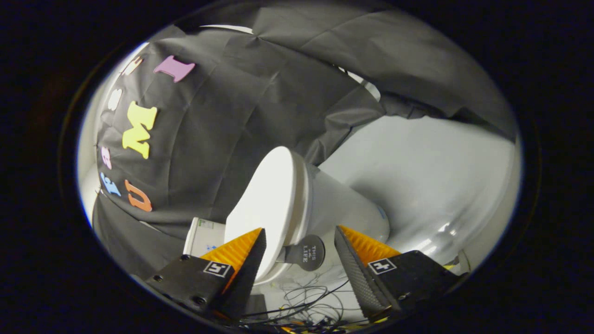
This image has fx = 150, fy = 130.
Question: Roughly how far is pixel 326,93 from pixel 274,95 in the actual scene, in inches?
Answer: Going straight from pixel 326,93 to pixel 274,95 covers 11.5 in.

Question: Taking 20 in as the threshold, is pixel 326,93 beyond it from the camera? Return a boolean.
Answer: true

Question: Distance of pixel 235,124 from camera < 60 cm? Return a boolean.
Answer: false

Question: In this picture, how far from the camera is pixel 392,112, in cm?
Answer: From the viewpoint of this photo, pixel 392,112 is 61.0 cm away.

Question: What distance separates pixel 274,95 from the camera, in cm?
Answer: The depth of pixel 274,95 is 75.2 cm.

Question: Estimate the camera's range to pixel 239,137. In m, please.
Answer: In this image, the depth of pixel 239,137 is roughly 0.841 m.

